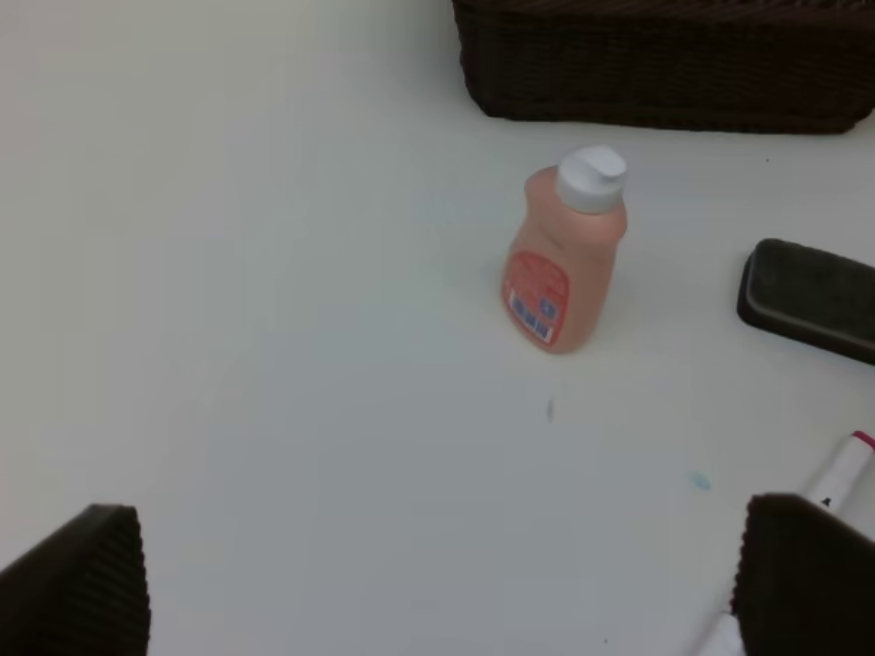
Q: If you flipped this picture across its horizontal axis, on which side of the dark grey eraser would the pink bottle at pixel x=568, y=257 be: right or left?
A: Left
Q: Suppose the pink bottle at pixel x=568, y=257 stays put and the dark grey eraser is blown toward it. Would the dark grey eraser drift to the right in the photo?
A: No
